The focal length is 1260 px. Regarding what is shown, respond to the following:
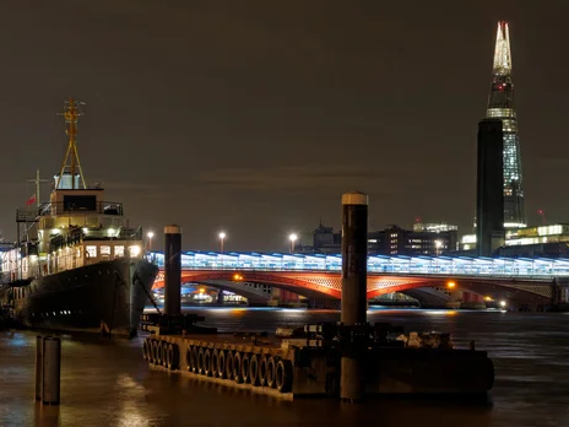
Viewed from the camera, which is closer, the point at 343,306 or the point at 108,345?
the point at 343,306

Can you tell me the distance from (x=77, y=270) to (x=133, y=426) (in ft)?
165

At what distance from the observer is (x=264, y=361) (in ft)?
123

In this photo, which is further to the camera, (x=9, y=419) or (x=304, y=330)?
(x=304, y=330)

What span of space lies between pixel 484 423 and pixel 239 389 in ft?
31.1

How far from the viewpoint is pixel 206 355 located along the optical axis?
1687 inches

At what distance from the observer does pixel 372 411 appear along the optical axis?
32687 mm

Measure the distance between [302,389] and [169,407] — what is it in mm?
3783

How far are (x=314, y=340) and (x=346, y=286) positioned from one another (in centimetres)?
257

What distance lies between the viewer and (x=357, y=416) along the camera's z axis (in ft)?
104

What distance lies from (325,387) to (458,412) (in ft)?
12.9

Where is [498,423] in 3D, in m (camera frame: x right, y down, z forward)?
(5.39, 5.29, 31.65)

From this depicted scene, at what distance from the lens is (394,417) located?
31695 millimetres

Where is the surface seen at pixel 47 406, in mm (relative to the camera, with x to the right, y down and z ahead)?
(-6426, 5232, 33837)

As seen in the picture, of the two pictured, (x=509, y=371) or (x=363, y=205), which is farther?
(x=509, y=371)

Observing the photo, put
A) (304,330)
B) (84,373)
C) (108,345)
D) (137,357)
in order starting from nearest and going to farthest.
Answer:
(304,330)
(84,373)
(137,357)
(108,345)

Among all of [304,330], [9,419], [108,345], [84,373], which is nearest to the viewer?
[9,419]

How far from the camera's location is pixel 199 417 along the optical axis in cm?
3176

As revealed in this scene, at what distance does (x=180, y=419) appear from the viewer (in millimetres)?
31502

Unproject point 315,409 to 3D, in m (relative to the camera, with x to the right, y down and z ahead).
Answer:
(0.82, 5.14, 32.94)

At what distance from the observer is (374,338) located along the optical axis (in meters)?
36.1

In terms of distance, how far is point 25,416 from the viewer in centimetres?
3171

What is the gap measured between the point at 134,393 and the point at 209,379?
4006 mm
